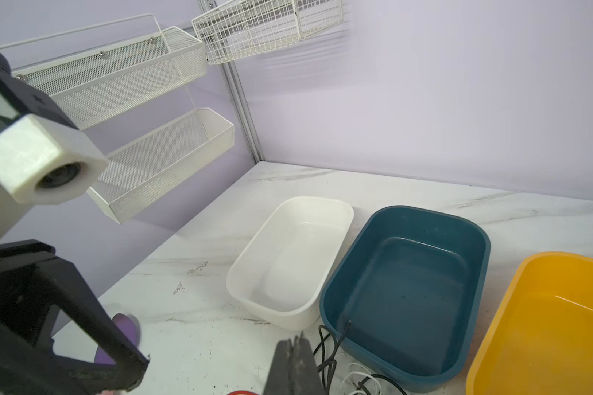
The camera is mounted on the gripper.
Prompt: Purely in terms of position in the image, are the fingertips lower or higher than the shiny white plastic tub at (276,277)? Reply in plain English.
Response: In the image, the fingertips appear lower than the shiny white plastic tub at (276,277).

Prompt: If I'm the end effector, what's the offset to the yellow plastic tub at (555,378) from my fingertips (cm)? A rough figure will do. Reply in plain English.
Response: 28 cm right, 17 cm down and 9 cm forward in the gripper frame.

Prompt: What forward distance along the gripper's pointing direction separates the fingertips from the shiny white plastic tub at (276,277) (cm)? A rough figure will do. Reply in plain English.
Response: 30 cm ahead.

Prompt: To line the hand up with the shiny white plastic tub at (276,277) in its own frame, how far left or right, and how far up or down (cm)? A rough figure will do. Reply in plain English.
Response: In the gripper's frame, pointing the fingers straight at the shiny white plastic tub at (276,277) calls for a shift of 2 cm left and 22 cm down.

